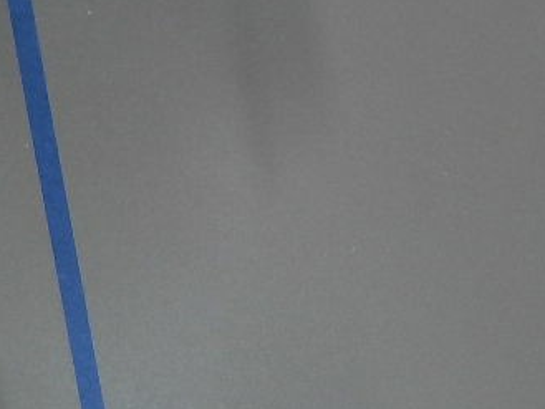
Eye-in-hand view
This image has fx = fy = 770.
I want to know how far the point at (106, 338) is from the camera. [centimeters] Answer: Around 32.9cm.
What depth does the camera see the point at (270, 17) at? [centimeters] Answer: Around 33.1cm.
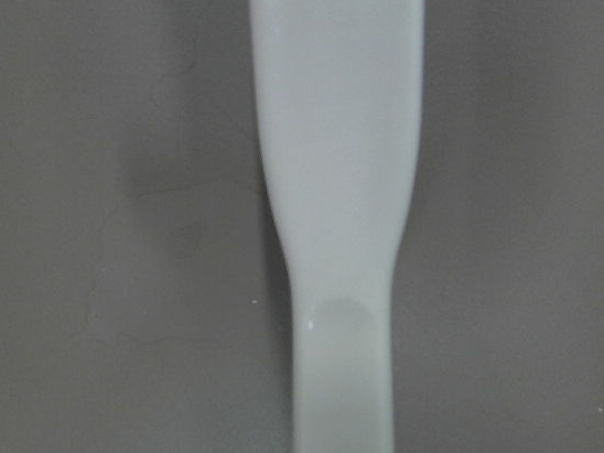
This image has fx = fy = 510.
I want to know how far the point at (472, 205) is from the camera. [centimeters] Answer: Around 22.9cm.
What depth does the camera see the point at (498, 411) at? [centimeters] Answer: Around 24.7cm.
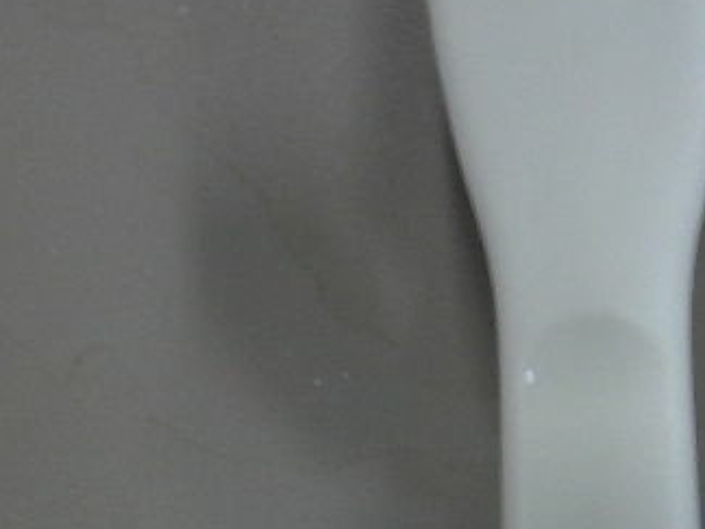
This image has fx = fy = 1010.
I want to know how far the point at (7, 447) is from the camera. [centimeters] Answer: Around 20.5cm.
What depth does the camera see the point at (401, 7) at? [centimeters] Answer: Around 16.9cm.
